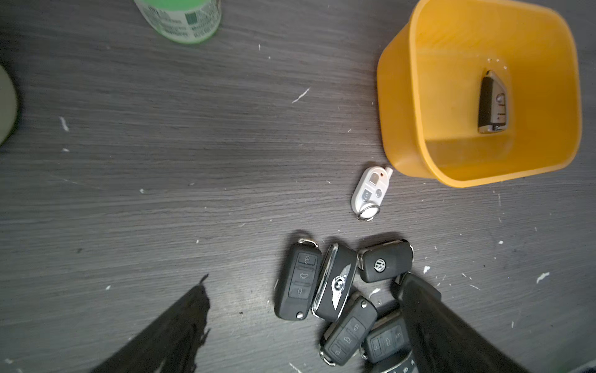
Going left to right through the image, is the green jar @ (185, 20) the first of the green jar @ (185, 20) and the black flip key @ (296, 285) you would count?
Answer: yes
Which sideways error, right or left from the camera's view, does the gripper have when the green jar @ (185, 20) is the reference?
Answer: right
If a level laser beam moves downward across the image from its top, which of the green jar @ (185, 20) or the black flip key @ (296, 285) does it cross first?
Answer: the green jar
